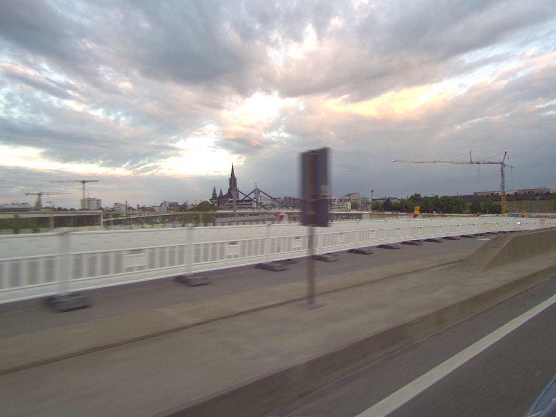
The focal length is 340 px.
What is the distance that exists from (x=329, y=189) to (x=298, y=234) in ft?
17.1

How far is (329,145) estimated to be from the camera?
4.11m

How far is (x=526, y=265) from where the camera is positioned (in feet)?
23.2

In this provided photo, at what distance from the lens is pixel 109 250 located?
5.82 metres

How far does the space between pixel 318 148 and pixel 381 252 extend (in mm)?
8101

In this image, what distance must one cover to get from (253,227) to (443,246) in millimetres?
8875

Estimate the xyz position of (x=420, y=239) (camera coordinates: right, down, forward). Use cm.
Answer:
(657, 135, 1564)

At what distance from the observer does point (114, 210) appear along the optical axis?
46.7 feet

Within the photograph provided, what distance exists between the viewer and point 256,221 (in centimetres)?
816

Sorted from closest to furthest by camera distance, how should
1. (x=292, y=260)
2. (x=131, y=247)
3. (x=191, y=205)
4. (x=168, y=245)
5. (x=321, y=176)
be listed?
(x=321, y=176)
(x=131, y=247)
(x=168, y=245)
(x=292, y=260)
(x=191, y=205)

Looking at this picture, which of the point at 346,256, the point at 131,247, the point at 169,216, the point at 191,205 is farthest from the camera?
the point at 191,205

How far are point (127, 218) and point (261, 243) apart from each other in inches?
333

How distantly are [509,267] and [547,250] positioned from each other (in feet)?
10.8

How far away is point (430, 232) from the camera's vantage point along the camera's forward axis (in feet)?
52.8

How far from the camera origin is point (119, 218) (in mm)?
14283

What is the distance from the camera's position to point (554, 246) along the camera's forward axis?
935cm

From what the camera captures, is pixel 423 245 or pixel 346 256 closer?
pixel 346 256

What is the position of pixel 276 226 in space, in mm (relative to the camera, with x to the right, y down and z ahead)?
(-50, 812, 16202)

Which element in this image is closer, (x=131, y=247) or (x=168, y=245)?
(x=131, y=247)

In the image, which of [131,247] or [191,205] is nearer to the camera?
[131,247]

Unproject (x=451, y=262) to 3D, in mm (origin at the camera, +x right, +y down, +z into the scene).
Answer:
(3980, 1186, 7810)

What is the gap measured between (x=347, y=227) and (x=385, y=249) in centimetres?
224

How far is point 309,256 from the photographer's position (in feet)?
34.2
